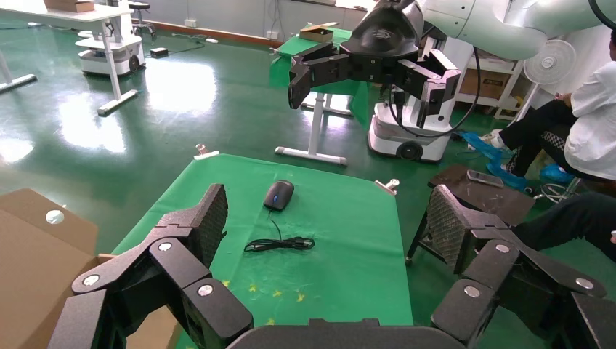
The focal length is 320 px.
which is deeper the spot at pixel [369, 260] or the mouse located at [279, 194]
mouse located at [279, 194]
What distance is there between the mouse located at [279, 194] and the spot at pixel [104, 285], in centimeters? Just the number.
69.3
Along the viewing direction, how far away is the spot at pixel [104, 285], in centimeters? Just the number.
8.9
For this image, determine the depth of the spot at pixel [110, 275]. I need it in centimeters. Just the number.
9.4
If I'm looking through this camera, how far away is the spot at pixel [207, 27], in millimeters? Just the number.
4130
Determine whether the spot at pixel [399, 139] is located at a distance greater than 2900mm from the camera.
no
